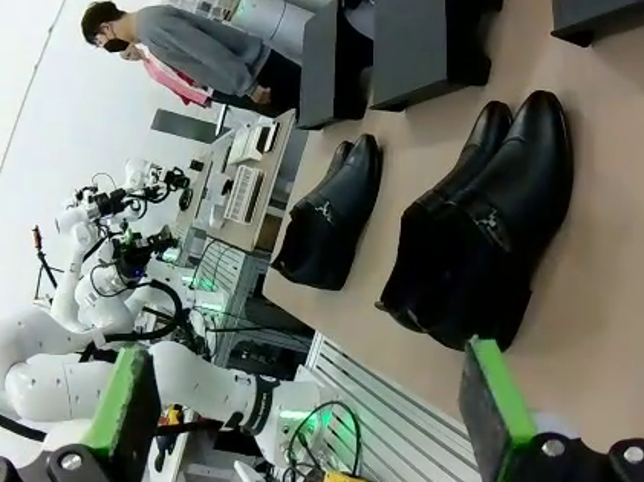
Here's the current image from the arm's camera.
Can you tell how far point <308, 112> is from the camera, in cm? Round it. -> Maybe 116 cm.
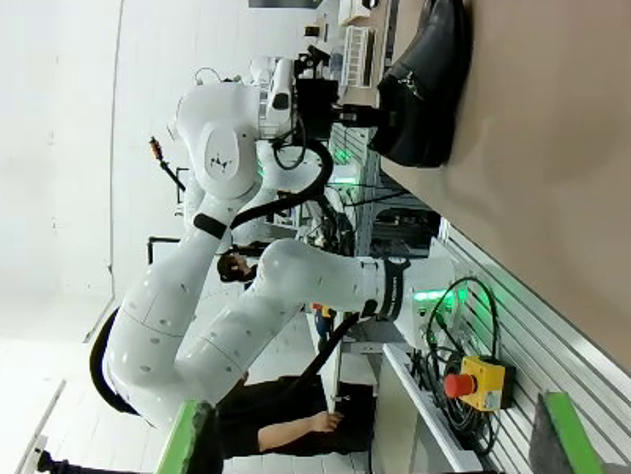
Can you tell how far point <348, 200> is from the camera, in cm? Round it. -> Maybe 219 cm.
